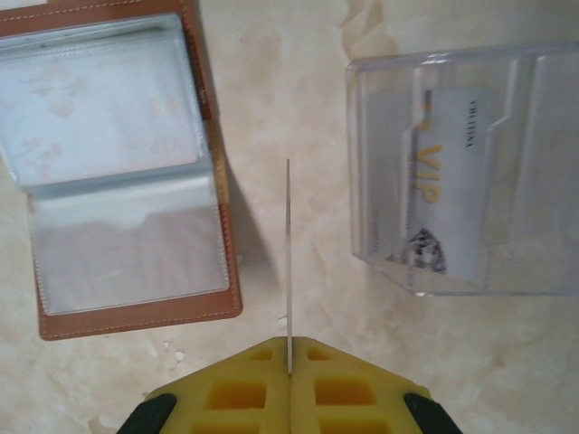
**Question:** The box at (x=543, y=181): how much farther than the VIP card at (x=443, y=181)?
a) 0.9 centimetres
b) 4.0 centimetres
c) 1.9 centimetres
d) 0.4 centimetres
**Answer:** b

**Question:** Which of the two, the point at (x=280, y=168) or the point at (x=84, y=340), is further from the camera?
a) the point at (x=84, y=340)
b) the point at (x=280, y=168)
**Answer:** a

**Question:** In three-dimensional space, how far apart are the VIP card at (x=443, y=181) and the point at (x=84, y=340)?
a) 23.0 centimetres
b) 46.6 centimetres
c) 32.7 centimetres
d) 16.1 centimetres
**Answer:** a

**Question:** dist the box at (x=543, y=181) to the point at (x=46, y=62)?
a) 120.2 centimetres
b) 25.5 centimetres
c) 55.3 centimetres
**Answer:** b

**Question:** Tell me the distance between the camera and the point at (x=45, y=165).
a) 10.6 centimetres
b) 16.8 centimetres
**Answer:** b

